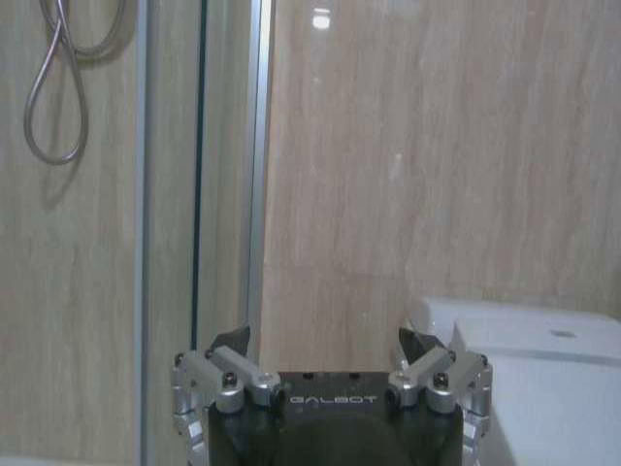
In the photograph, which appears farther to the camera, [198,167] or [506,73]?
[506,73]

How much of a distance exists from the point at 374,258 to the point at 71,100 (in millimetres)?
792

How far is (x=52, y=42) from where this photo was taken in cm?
72.8

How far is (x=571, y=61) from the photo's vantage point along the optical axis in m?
0.747

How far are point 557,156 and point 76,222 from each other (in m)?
1.196

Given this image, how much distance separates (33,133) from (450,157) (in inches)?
40.08

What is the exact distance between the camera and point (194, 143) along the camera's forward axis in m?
0.400

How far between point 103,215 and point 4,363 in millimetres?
380

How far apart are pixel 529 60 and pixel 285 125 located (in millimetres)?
598

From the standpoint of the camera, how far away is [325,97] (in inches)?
29.94

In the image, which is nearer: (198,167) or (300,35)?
(198,167)

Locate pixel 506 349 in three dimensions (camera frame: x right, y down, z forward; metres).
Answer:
(0.319, 0.137, 0.519)

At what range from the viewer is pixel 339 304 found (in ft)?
2.638

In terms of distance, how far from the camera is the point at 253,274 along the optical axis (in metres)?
0.773

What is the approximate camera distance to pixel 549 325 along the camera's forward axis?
0.584 metres

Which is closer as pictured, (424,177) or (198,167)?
(198,167)

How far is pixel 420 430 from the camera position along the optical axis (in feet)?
0.375

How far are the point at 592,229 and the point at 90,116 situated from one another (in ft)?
4.142

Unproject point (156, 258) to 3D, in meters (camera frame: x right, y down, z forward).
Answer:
(-0.187, 0.018, 0.370)

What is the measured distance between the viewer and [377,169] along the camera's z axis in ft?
2.531

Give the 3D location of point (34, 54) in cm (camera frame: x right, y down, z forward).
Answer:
(-66.8, -33.0, 74.4)
